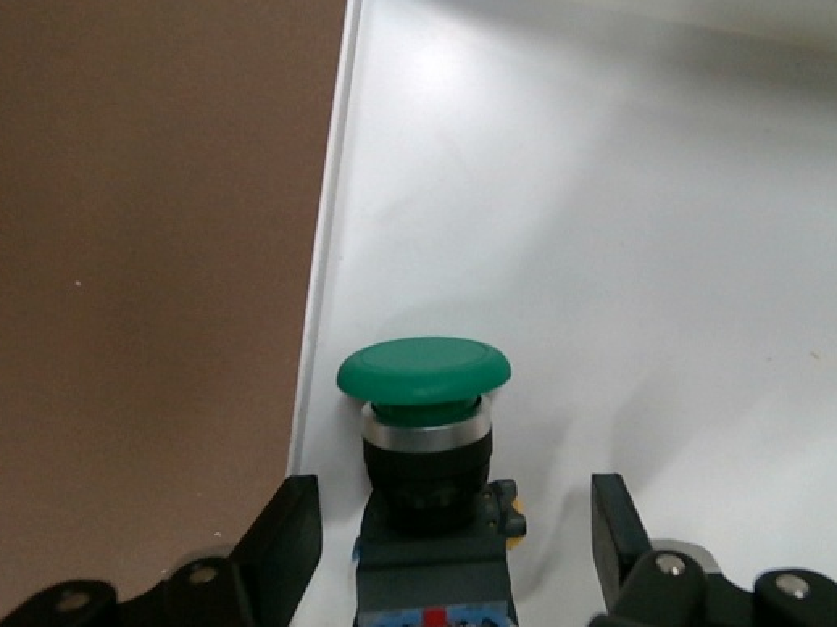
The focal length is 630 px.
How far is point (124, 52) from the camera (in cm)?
22.6
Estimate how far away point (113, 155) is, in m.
0.228
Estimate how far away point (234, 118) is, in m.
0.231
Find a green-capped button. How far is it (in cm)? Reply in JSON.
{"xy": [424, 381], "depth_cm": 12.7}
